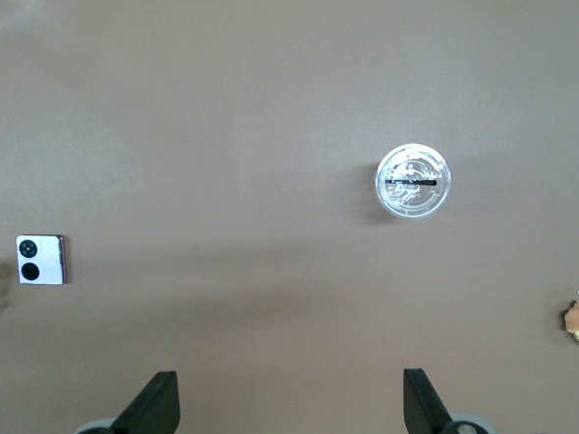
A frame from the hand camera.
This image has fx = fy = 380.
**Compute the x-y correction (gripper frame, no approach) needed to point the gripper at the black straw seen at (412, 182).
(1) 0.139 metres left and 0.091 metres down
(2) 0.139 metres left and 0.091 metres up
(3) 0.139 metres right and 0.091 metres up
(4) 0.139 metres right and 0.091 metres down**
(3) 0.139 metres right and 0.091 metres up

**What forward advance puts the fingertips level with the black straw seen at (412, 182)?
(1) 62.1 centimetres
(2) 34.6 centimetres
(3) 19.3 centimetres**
(2) 34.6 centimetres

